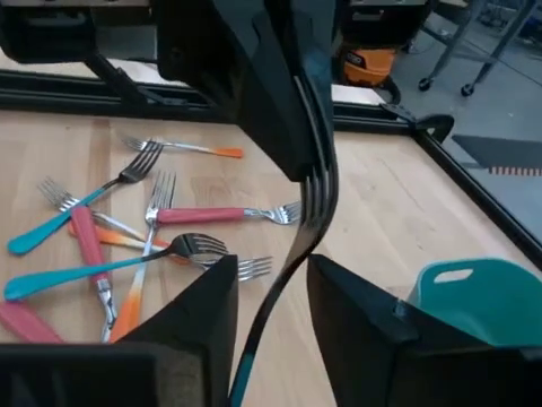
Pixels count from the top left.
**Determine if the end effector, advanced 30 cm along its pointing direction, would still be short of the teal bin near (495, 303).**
no

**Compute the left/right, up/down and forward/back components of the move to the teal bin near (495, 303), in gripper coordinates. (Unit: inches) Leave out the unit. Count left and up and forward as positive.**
(-9.5, -6.3, +8.0)

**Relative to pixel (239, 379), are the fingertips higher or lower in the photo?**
higher

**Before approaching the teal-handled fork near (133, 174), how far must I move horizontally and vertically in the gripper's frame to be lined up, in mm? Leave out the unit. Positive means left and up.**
(+131, -61)

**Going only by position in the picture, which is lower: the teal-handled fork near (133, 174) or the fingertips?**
the fingertips

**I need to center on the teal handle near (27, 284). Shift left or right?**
left

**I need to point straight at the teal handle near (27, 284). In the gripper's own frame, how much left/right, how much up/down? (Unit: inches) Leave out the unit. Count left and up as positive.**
(+6.9, -4.1)

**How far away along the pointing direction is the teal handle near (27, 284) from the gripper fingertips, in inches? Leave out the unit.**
5.9

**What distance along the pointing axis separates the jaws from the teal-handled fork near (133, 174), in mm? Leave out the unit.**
310

